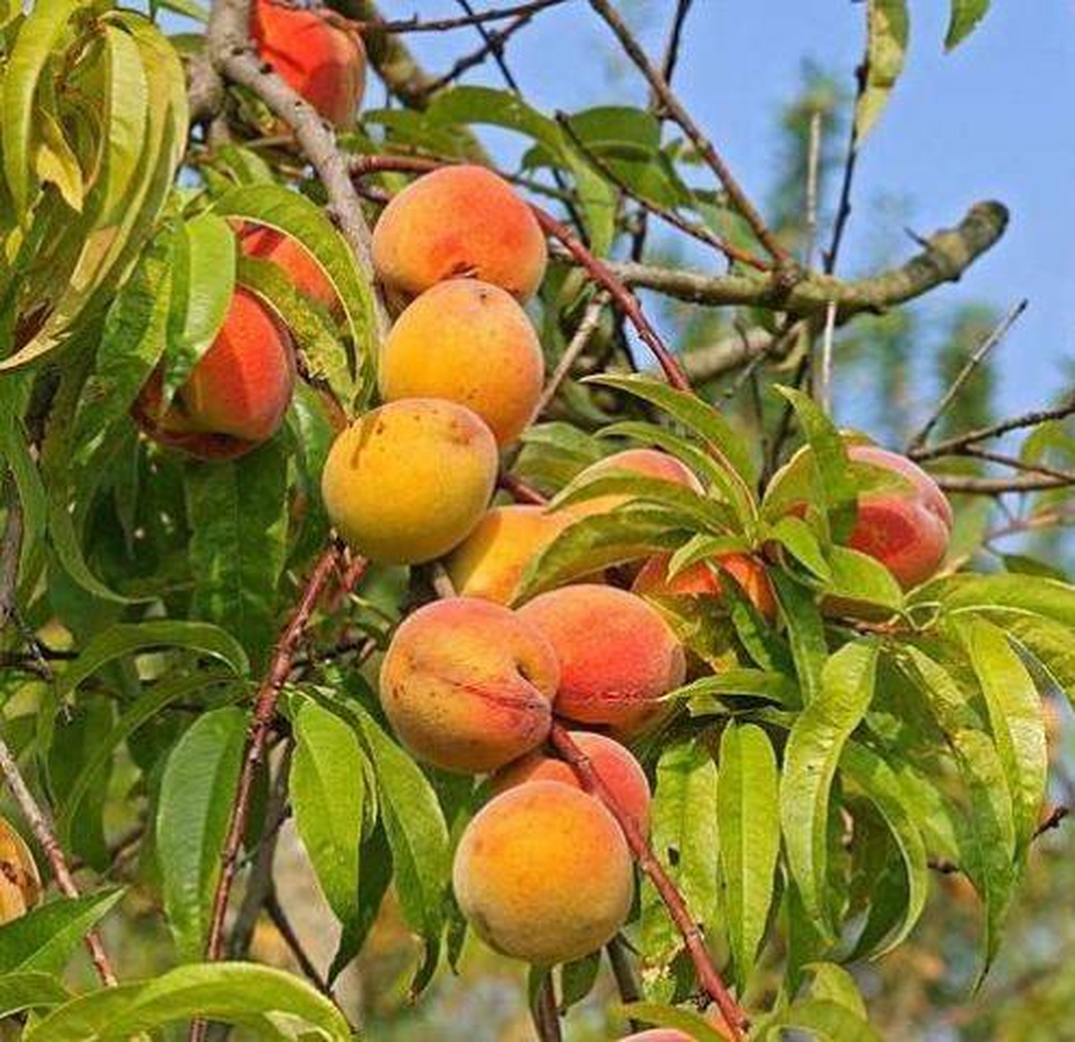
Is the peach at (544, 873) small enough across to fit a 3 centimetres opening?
No.
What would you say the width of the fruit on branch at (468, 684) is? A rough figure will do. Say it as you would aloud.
Seven centimetres.
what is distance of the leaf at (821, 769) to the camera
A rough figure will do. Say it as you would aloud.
One hundred twelve centimetres.
